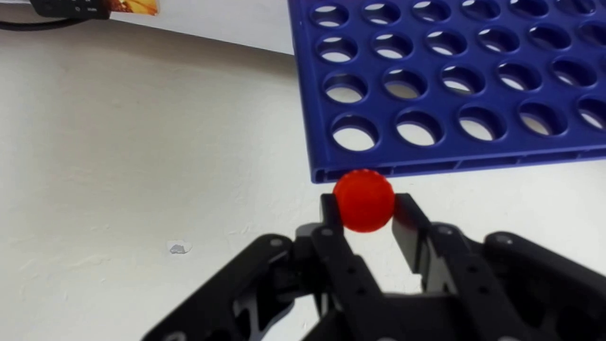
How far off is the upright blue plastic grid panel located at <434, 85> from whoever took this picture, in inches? The upright blue plastic grid panel located at <434, 85> sits about 7.8 inches away.
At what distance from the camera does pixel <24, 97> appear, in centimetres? Depth: 32.6 centimetres.
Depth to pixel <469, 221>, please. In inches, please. Pixel <469, 221> sits about 17.7 inches away.
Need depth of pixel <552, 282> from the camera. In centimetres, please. Estimated at 10.2 centimetres.
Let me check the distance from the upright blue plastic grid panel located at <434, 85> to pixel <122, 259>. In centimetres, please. ~27.8 centimetres
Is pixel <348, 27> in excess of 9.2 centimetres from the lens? Yes
